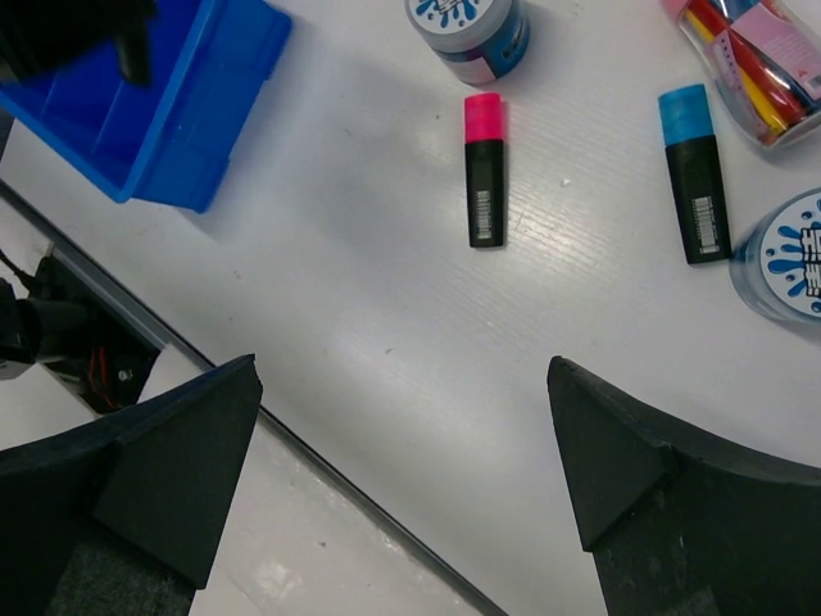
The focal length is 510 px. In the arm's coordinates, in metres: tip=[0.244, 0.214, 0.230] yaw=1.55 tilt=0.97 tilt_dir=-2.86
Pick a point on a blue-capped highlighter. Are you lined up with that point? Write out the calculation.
Blue-capped highlighter: at (694, 163)
Going straight down, the gripper lands at: (543, 343)
Error right in the image ≈ 0.094 m
Error up in the image ≈ 0.108 m
Image right, in the arm's axes = (cos(yaw), sin(yaw)) = (cos(1.55), sin(1.55)) = (0.021, 1.000)
Image up, in the arm's axes = (-sin(yaw), cos(yaw)) = (-1.000, 0.021)
Move = error right × image right + error up × image up = 0.094 × (0.021, 1.000) + 0.108 × (-1.000, 0.021) = (-0.106, 0.096) m
Target = tip + move = (0.244, 0.214) + (-0.106, 0.096) = (0.138, 0.310) m
Distance to move = √((-0.106)² + 0.096²) = 0.143 m
Lined up (within 0.02 m)? 0.143 ≥ 0.02, so no
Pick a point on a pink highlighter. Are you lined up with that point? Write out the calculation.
Pink highlighter: at (482, 108)
Going straight down, the gripper lands at: (543, 343)
Error right in the image ≈ -0.034 m
Error up in the image ≈ 0.161 m
Image right, in the arm's axes = (cos(yaw), sin(yaw)) = (cos(1.55), sin(1.55)) = (0.021, 1.000)
Image up, in the arm's axes = (-sin(yaw), cos(yaw)) = (-1.000, 0.021)
Move = error right × image right + error up × image up = -0.034 × (0.021, 1.000) + 0.161 × (-1.000, 0.021) = (-0.162, -0.031) m
Target = tip + move = (0.244, 0.214) + (-0.162, -0.031) = (0.082, 0.183) m
Distance to move = √((-0.162)² + (-0.031)²) = 0.165 m
Lined up (within 0.02 m)? 0.165 ≥ 0.02, so no
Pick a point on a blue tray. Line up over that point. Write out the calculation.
Blue tray: at (155, 144)
Going straight down, the gripper lands at: (543, 343)
Error right in the image ≈ -0.271 m
Error up in the image ≈ 0.148 m
Image right, in the arm's axes = (cos(yaw), sin(yaw)) = (cos(1.55), sin(1.55)) = (0.021, 1.000)
Image up, in the arm's axes = (-sin(yaw), cos(yaw)) = (-1.000, 0.021)
Move = error right × image right + error up × image up = -0.271 × (0.021, 1.000) + 0.148 × (-1.000, 0.021) = (-0.154, -0.268) m
Target = tip + move = (0.244, 0.214) + (-0.154, -0.268) = (0.090, -0.054) m
Distance to move = √((-0.154)² + (-0.268)²) = 0.309 m
Already lined up (within 0.02 m)? 0.309 ≥ 0.02, so no
